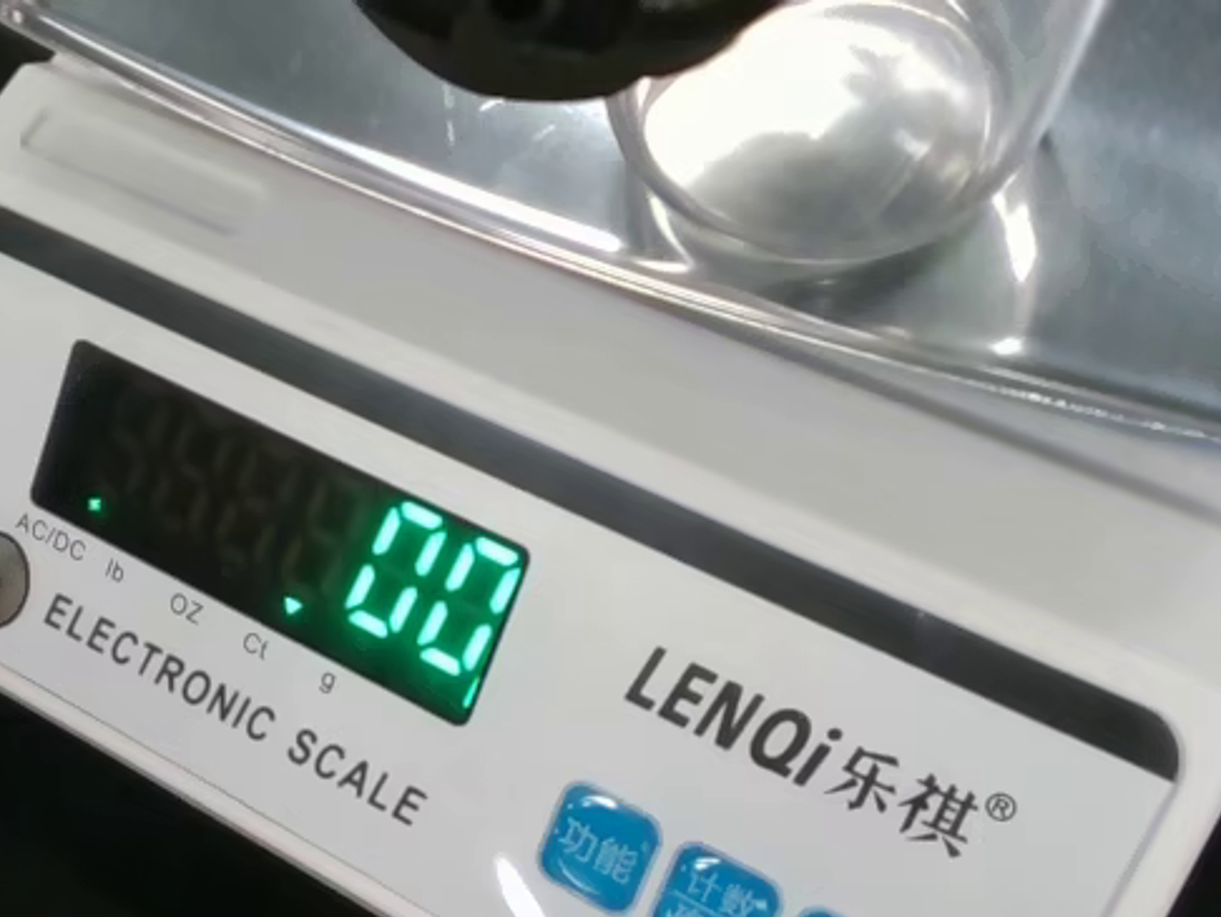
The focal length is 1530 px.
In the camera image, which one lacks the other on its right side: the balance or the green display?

The balance.

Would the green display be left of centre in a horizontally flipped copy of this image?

No.

